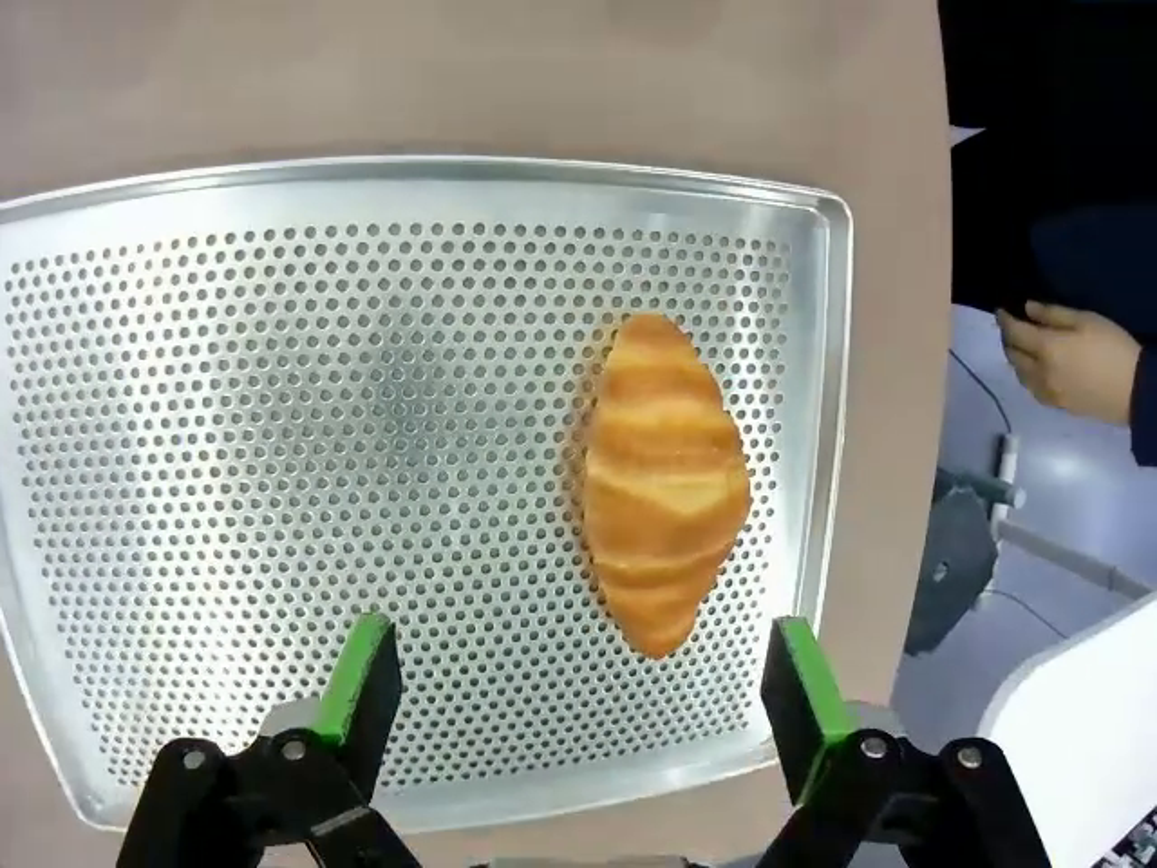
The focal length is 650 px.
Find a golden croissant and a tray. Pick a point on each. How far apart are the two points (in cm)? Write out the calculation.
Golden croissant: at (664, 487), depth: about 23.5 cm
Tray: at (295, 393), depth: about 23.6 cm
Difference in the image plane: about 14.4 cm
Depth difference = 23.6 - 23.5 = 0.1 cm
Straight-line distance = sqrt(difference in the image plane^2 + depth difference^2) = sqrt(14.4^2 + 0.1^2) = 14.4 cm
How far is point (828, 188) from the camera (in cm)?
28.0
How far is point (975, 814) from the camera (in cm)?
6.9
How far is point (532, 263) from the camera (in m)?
0.250
